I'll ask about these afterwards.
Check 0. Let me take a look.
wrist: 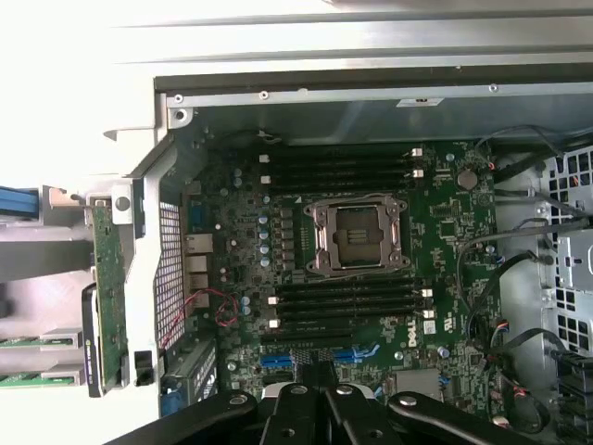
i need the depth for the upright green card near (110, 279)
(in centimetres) 31 centimetres.
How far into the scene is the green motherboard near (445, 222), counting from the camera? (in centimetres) 36 centimetres.
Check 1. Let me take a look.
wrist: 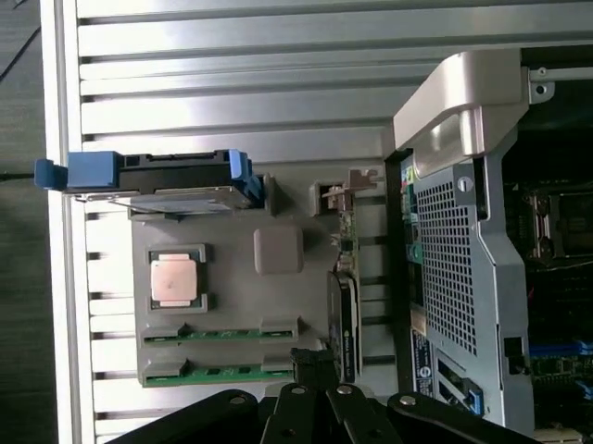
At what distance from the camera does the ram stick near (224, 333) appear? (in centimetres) 34 centimetres.
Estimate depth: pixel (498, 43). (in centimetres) 37 centimetres.
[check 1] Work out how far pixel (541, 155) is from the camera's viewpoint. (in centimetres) 35 centimetres.
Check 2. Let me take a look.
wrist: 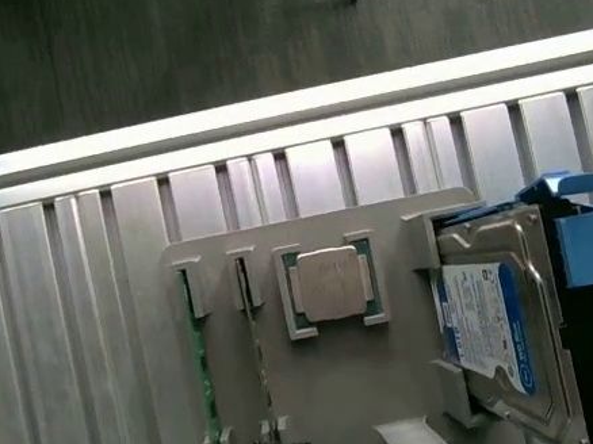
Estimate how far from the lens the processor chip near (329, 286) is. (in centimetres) 33 centimetres.
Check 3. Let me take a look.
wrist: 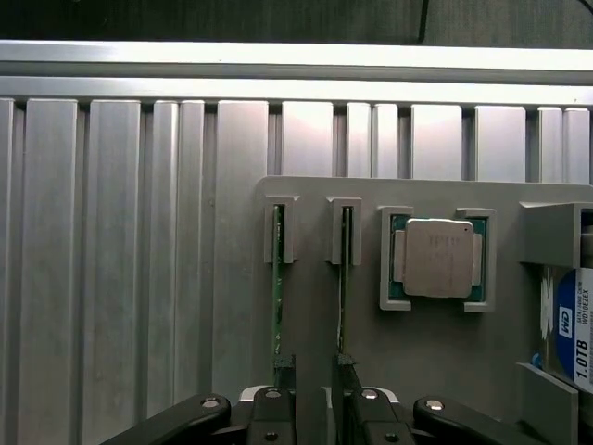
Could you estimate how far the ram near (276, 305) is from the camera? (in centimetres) 19 centimetres.
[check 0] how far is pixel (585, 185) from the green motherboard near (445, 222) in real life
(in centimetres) 13 centimetres.
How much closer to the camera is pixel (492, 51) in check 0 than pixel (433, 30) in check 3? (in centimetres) 70 centimetres.
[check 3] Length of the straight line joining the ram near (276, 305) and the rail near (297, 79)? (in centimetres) 14 centimetres.
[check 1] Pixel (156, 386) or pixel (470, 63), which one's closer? Pixel (470, 63).
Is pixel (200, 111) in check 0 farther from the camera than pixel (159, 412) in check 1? No.
